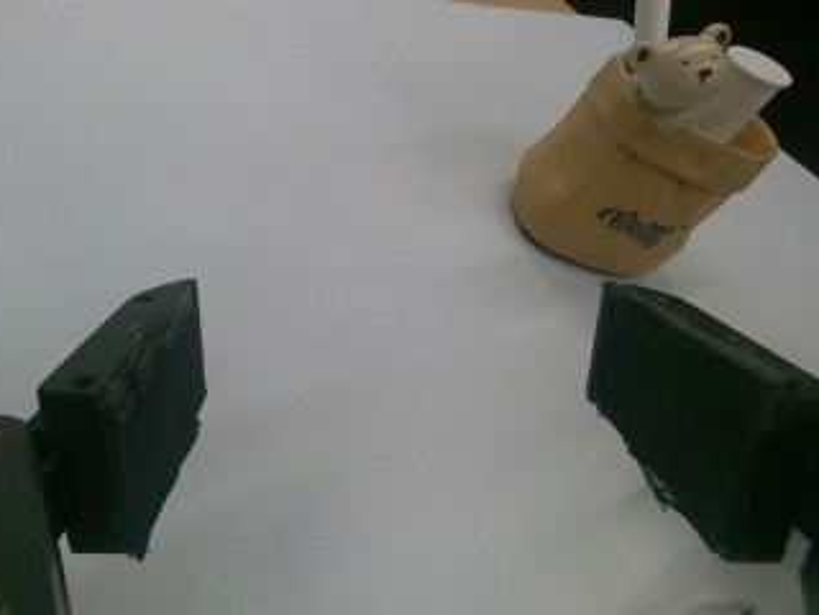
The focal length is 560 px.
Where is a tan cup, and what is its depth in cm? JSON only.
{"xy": [620, 185], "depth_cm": 23.1}
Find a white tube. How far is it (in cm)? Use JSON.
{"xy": [756, 78], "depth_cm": 21.4}
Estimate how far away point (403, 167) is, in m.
0.27
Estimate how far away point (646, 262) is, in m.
0.26
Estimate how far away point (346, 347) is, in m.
0.19
